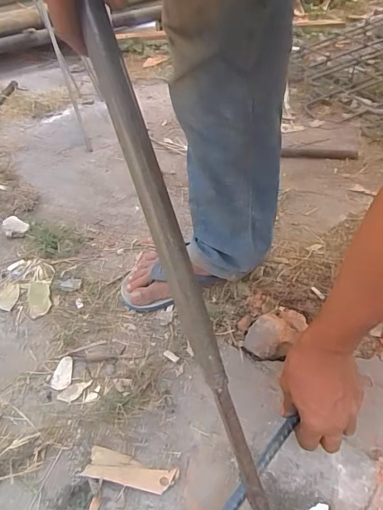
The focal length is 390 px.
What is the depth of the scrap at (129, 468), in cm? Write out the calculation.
Edge pixels: (89, 460), (173, 483)
Physical size: about 11.0 cm
Size in the image = sqrt((173 - 89)^2 + (483 - 460)^2) = 87 px
Distance from the camera = focal length * physical size / size in the image = 390 * 11.0 / 87 = 49.3 cm
